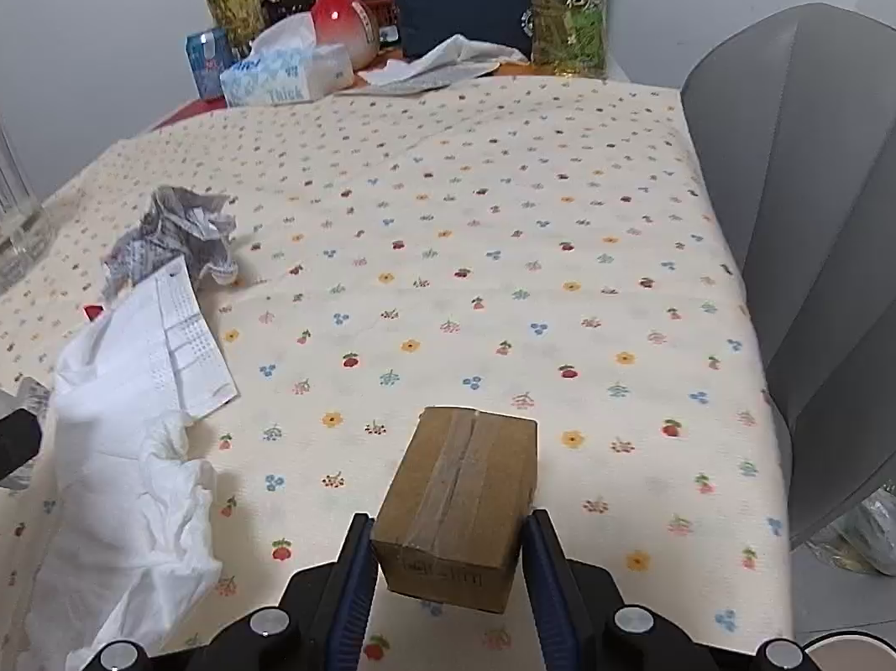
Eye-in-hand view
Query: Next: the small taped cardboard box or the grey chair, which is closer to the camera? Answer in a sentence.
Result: The small taped cardboard box is nearer the lens.
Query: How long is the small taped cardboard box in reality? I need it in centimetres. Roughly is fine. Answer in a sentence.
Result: My estimate is 5 centimeters.
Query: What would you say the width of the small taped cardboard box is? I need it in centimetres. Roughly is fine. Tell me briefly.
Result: Something like 3 centimeters.
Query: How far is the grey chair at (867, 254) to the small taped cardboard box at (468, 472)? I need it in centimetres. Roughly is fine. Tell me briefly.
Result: Roughly 51 centimeters.
